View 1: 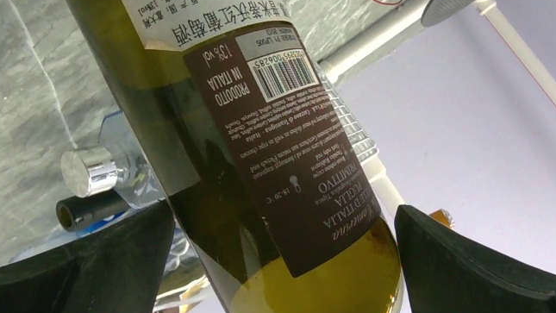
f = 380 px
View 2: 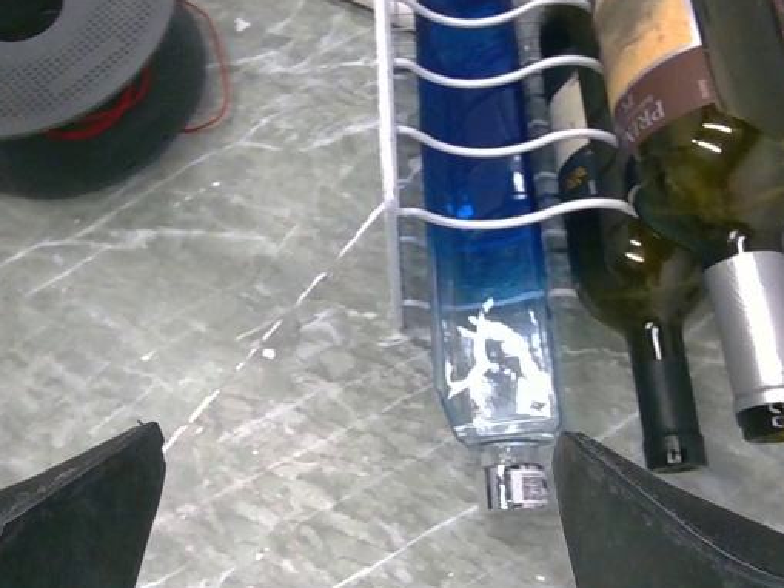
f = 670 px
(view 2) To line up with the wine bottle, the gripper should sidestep right.
